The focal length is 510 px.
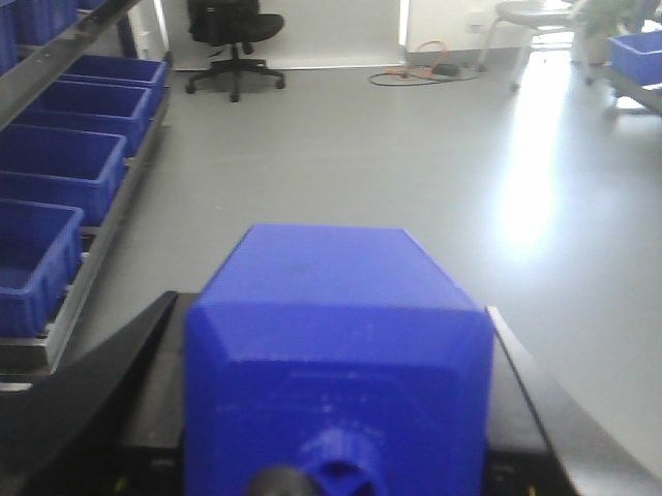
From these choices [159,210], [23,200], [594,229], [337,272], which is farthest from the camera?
[159,210]

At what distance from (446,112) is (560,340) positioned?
1.773 metres

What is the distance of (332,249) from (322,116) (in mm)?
2912

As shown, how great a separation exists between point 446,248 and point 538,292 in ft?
1.129

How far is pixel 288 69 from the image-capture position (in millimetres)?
3698

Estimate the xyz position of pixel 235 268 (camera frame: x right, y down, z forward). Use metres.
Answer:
(-0.015, 0.008, 0.090)

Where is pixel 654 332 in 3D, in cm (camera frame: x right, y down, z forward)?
(95.7, 30.8, 145.9)

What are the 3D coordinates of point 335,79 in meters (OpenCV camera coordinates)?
(0.112, -1.002, 3.487)

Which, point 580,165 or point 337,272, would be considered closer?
point 337,272

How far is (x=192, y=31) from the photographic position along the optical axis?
10.271 ft

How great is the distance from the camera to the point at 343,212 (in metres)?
2.056

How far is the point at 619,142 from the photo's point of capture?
2510 millimetres

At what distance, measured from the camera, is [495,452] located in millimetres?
75

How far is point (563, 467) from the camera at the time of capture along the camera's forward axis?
0.232 feet

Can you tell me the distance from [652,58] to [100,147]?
8.279ft

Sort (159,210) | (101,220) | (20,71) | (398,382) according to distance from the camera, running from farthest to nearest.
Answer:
1. (159,210)
2. (101,220)
3. (20,71)
4. (398,382)

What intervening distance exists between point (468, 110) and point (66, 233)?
2.309 metres

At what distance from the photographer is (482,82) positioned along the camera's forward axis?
10.892ft

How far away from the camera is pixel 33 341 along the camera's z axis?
3.887 feet

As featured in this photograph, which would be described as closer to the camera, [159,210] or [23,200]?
[23,200]

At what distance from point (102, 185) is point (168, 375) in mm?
1606

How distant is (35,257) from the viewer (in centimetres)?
142.4

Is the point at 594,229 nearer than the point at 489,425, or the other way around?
the point at 489,425
